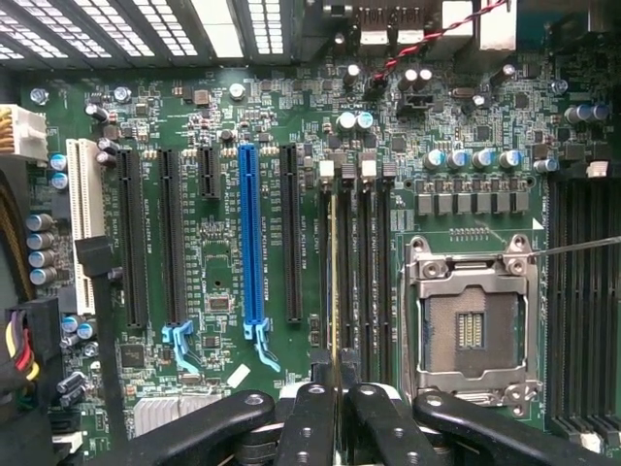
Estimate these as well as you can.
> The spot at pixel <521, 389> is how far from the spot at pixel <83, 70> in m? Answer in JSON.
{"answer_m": 0.283}
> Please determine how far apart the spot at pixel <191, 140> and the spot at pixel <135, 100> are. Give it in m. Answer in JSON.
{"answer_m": 0.035}
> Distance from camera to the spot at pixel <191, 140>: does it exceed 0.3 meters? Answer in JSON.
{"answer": false}
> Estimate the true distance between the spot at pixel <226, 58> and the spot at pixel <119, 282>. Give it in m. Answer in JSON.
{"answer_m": 0.127}
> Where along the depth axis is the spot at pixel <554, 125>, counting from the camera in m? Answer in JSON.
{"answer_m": 0.203}
